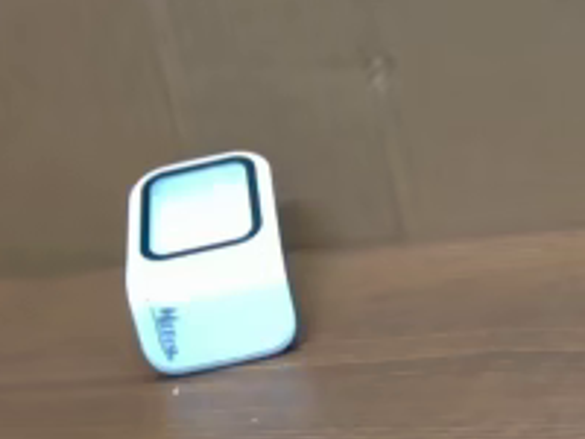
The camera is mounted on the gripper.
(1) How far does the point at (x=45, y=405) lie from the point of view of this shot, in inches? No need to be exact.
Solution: 22 in
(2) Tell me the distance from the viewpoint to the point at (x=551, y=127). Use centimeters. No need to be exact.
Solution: 59 cm
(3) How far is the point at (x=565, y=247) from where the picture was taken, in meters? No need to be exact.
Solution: 0.59 m
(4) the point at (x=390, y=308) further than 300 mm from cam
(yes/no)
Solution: yes
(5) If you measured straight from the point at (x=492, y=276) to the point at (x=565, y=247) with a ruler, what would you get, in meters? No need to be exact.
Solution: 0.06 m
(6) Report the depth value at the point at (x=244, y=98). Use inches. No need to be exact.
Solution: 26 in
